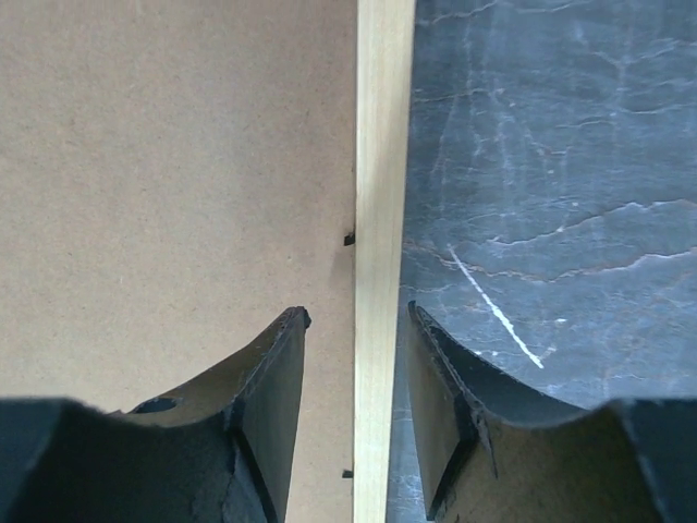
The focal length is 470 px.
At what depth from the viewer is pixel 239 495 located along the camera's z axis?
6.7cm

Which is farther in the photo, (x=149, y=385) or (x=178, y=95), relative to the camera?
(x=149, y=385)

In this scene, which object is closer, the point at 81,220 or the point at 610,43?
the point at 610,43

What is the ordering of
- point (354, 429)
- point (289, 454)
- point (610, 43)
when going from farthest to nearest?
point (354, 429)
point (610, 43)
point (289, 454)

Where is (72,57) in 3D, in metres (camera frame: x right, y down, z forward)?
(-0.087, -0.065, 0.150)

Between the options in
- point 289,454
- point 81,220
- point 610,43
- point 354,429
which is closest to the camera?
point 289,454

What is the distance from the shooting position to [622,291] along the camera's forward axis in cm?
17.4

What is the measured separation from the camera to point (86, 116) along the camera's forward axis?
0.157 m

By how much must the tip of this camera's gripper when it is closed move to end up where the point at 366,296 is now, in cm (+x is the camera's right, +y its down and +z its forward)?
(0.5, -0.4, 2.5)

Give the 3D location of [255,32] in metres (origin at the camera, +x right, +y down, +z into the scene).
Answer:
(-0.028, -0.070, 0.144)

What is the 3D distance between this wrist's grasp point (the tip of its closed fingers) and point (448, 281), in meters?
0.047

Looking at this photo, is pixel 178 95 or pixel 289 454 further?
pixel 178 95

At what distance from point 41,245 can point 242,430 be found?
15.5 cm

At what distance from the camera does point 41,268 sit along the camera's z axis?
184 millimetres

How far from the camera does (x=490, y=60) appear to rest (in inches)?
5.62

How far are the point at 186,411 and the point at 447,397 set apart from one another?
41mm

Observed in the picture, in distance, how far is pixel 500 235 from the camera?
0.168m

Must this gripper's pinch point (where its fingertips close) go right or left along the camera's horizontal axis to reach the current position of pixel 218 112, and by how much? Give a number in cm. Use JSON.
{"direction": "left", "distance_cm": 4.4}

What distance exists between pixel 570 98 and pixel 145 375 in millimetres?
196

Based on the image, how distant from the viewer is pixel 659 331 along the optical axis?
181 mm

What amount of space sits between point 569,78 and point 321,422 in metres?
0.166

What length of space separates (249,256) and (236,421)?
113mm

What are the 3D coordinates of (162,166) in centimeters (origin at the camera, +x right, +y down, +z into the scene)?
(-6.3, -3.2, 16.1)

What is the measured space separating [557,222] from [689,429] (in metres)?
0.144

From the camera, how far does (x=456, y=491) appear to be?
7.0 cm

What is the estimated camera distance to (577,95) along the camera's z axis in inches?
5.70

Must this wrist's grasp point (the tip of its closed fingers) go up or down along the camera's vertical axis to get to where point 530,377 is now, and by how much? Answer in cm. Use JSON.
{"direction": "down", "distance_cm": 3.2}
